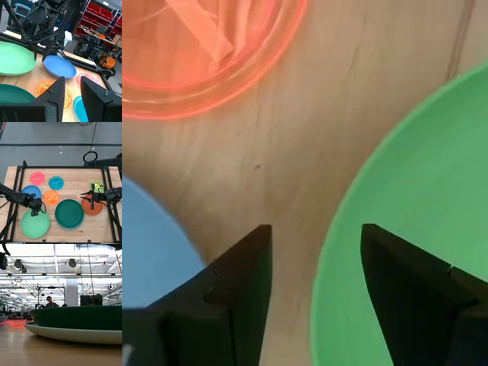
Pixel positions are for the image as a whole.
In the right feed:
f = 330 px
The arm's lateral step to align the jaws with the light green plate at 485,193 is 9.4 cm right.
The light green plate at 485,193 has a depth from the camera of 17.0 cm.
